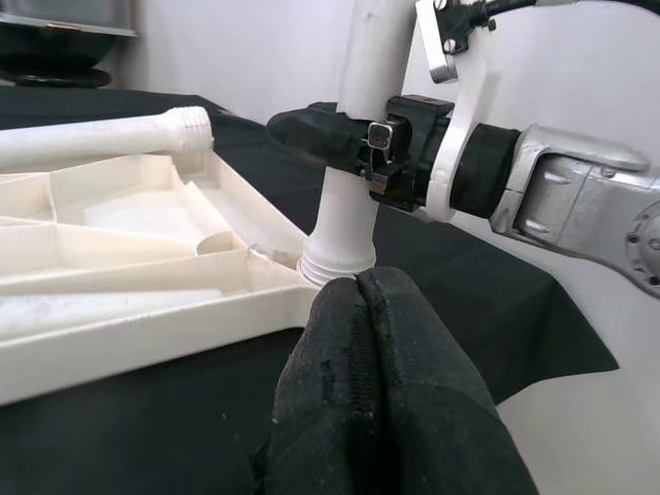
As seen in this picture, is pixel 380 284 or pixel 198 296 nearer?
pixel 380 284

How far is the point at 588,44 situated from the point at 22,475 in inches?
20.66

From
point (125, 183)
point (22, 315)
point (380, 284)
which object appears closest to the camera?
point (380, 284)

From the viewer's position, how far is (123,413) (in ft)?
0.685

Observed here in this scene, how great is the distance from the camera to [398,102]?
226 mm

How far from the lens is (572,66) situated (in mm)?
414

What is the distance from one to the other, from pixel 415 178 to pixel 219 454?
0.169m

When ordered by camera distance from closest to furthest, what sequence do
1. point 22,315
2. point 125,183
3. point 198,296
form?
point 22,315, point 198,296, point 125,183

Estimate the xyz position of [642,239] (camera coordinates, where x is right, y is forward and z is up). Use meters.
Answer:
(0.131, 0.177, 0.003)

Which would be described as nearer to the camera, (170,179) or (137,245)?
(137,245)

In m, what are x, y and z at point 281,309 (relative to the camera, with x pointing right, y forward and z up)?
(-0.034, 0.272, -0.041)

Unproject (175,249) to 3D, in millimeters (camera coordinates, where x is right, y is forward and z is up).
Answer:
(-114, 302, -2)

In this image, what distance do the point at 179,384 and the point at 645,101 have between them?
449 mm

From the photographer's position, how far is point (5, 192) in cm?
34.2

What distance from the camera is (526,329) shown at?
41.1 centimetres

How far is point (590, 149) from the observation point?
7.36 inches

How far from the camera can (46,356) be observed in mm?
195

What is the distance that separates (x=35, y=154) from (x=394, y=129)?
13.12 inches

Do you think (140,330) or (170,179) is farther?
(170,179)

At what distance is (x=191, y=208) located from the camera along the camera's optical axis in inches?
16.42

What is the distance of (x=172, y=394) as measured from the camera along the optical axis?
0.224 meters

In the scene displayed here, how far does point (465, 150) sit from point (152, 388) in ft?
0.672

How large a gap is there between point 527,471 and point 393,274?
4.2 centimetres
